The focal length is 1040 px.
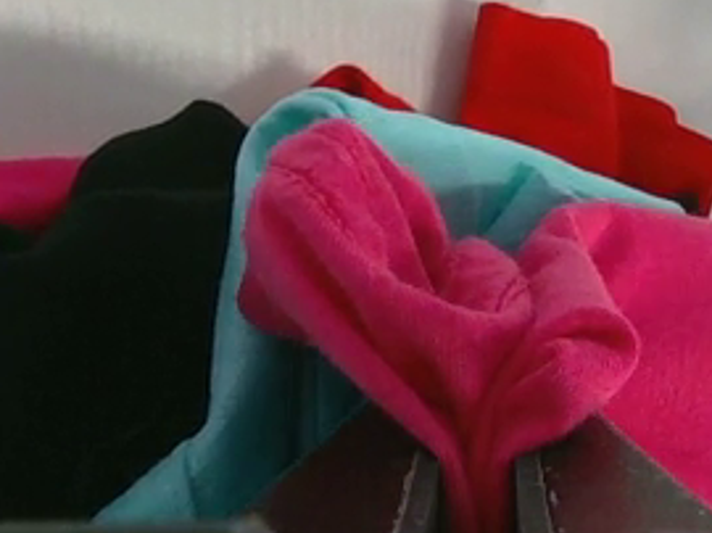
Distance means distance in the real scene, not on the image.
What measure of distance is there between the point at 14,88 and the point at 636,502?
134 mm

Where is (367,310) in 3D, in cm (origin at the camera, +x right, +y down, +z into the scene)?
(0.1, 0.4, 10.3)

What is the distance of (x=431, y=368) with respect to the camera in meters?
0.098

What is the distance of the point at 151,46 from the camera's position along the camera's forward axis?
0.636ft

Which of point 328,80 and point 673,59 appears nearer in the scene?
point 328,80

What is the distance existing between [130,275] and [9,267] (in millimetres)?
14

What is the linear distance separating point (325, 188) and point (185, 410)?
36 mm

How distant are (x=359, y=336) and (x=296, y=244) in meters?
0.013

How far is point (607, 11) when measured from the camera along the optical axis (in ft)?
0.952

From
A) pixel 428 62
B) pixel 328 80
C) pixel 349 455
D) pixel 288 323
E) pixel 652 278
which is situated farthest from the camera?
pixel 428 62

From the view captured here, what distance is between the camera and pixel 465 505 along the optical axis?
0.302 feet

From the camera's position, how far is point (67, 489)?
13.2 centimetres

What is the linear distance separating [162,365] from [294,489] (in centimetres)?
4.7

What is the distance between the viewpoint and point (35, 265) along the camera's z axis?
129 mm

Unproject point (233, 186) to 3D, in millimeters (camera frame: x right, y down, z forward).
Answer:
(-18, -12, 157)

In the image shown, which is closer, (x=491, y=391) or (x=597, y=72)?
(x=491, y=391)

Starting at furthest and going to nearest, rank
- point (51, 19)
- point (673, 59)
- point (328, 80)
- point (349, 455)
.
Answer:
point (673, 59), point (328, 80), point (51, 19), point (349, 455)

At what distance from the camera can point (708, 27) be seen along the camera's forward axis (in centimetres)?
33.2

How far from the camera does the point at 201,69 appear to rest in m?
0.202

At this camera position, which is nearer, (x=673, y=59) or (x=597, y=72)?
(x=597, y=72)

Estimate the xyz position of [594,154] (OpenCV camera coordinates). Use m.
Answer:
(0.059, -0.028, 0.250)

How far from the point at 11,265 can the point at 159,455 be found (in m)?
0.029

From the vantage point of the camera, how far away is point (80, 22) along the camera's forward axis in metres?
0.184
